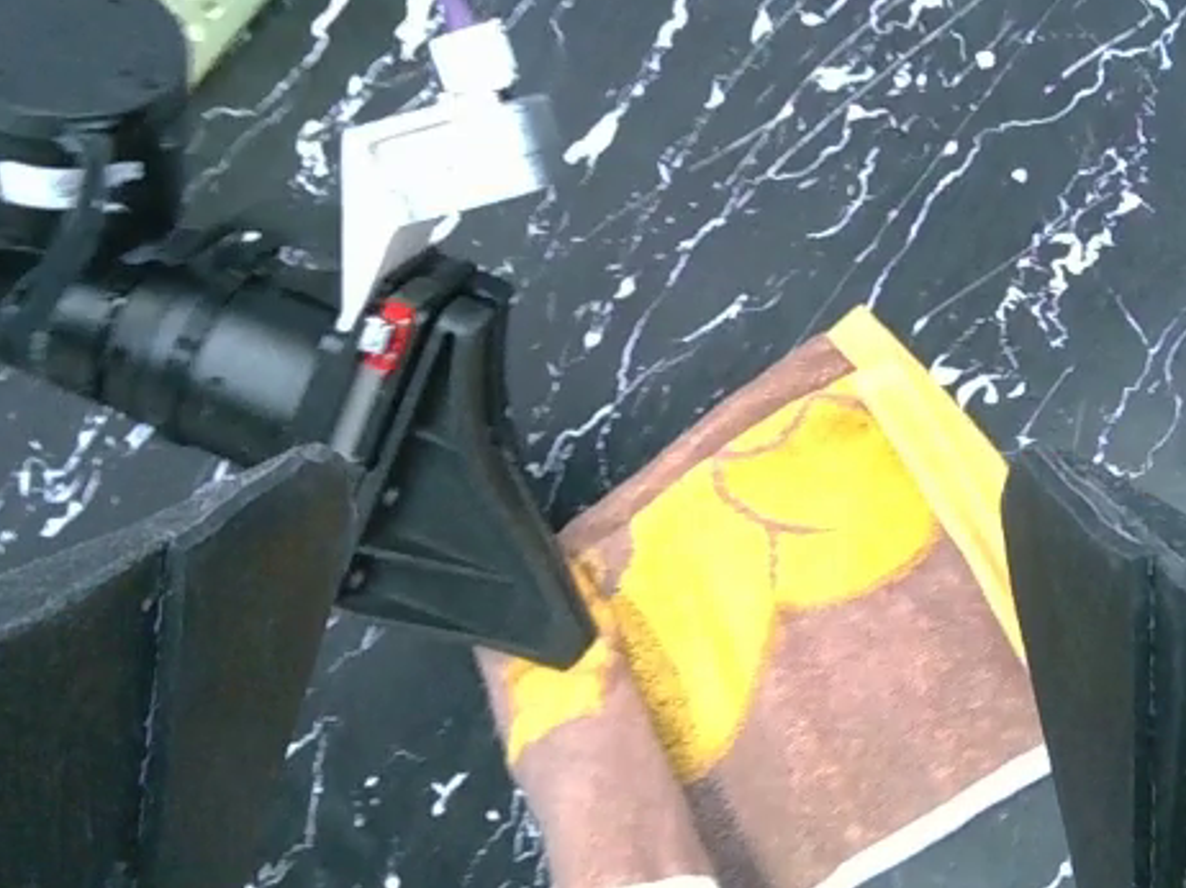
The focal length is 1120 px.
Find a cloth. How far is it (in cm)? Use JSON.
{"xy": [784, 727], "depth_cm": 32.2}
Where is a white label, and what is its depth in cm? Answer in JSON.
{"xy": [26, 186], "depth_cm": 26.1}
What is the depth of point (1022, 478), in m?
0.139
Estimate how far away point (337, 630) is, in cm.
40.9
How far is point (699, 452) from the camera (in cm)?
37.0
